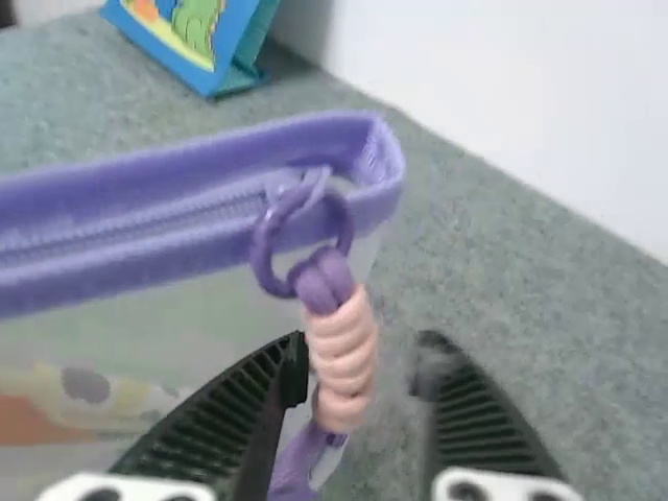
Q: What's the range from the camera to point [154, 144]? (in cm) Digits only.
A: 42.4
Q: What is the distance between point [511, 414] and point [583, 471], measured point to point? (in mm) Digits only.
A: 245
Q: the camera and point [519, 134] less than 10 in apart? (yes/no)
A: No.
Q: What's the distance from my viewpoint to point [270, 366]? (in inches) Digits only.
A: 4.4
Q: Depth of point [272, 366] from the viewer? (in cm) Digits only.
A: 11.1
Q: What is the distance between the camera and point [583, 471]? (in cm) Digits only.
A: 28.1
